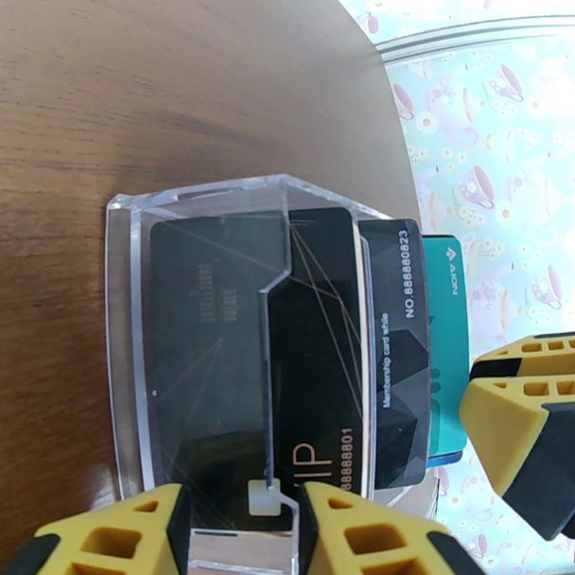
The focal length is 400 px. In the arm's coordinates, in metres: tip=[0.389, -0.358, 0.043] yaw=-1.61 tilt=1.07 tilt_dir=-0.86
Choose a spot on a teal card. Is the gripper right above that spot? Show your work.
Teal card: pixel (445, 340)
Going straight down, the gripper lands at: (256, 493)
Offset right in the image: about 0.074 m
Offset up in the image: about 0.039 m
Image right, in the arm's axes = (cos(yaw), sin(yaw)) = (cos(-1.61), sin(-1.61)) = (-0.039, -0.999)
Image up, in the arm's axes = (-sin(yaw), cos(yaw)) = (0.999, -0.039)
Move = offset right * image right + offset up * image up = 0.074 * (-0.039, -0.999) + 0.039 * (0.999, -0.039) = (0.036, -0.075) m
Goal = tip + move = (0.389, -0.358) + (0.036, -0.075) = (0.425, -0.433) m
Distance to move = sqrt(0.036^2 + (-0.075)^2) = 0.083 m
Lined up (within 0.02 m)? 0.083 >= 0.02, so no
